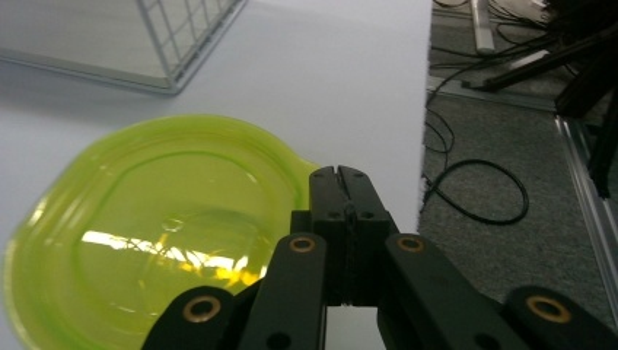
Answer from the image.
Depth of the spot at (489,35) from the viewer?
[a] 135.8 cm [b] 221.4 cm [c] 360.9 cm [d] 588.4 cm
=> a
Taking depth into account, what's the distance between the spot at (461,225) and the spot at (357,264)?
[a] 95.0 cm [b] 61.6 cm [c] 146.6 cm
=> a
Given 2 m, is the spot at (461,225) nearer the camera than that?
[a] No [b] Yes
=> b
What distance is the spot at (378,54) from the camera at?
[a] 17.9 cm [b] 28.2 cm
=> b
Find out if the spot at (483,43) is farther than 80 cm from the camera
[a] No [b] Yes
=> b
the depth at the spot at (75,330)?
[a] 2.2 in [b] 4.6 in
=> b
